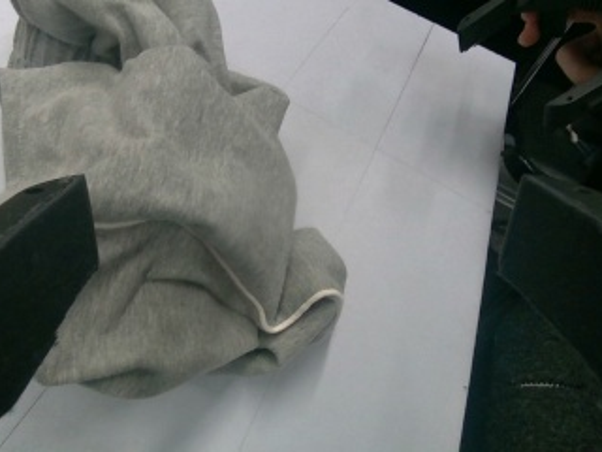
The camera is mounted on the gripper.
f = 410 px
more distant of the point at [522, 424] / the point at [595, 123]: the point at [595, 123]
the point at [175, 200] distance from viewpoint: 13.2 cm
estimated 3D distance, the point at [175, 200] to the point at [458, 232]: 24.6 cm
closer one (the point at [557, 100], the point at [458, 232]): the point at [557, 100]
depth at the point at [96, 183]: 12.3 cm
